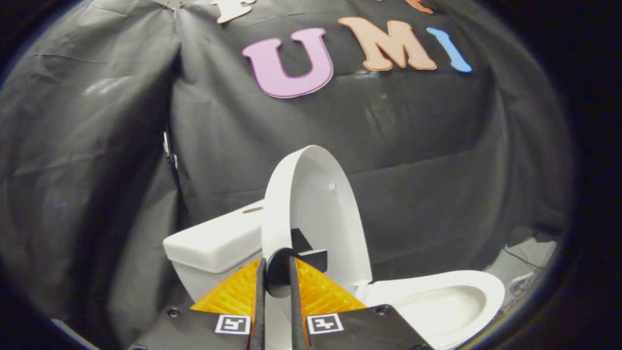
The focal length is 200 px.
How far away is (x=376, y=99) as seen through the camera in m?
0.600

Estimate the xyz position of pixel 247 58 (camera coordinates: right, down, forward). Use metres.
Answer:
(-0.208, -0.489, 0.589)

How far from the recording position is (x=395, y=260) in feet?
2.165

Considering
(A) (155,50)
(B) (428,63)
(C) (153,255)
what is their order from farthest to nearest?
(B) (428,63) → (A) (155,50) → (C) (153,255)

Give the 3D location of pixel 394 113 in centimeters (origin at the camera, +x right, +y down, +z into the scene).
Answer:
(28.4, -23.5, 60.7)

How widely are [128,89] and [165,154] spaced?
0.968 ft

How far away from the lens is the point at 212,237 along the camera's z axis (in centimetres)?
19.8

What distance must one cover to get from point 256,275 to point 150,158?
62.2 cm

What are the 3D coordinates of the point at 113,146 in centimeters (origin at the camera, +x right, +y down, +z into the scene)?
(-50.4, -9.5, 32.9)

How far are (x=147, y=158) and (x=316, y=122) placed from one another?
0.558 meters

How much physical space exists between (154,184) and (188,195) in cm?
13.2

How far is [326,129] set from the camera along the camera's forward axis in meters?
0.621

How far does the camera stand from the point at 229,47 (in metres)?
0.585

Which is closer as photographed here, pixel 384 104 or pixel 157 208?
pixel 157 208

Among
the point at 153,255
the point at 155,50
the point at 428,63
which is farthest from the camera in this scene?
the point at 428,63

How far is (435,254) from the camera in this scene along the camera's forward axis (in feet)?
2.174

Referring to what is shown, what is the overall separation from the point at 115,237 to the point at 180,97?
586 millimetres

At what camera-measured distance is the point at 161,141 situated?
21.49 inches

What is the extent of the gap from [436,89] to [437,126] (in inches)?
6.63

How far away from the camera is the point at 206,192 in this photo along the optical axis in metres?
0.602

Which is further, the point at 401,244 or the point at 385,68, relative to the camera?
the point at 401,244

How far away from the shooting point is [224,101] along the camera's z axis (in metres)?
0.609
